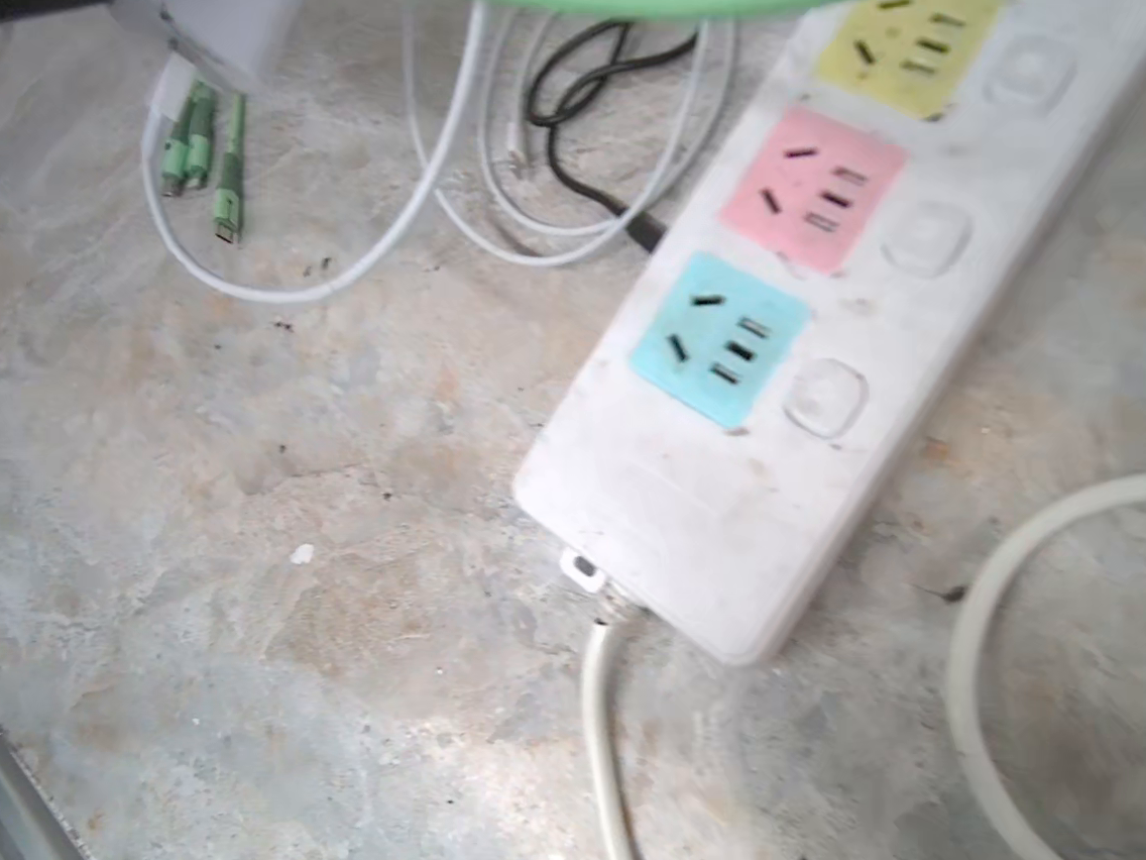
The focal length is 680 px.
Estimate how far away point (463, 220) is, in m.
0.24
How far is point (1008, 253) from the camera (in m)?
0.15
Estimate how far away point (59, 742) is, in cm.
25.7
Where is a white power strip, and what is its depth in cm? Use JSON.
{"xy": [756, 389], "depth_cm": 16.5}
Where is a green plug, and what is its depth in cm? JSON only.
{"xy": [231, 178], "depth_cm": 27.9}
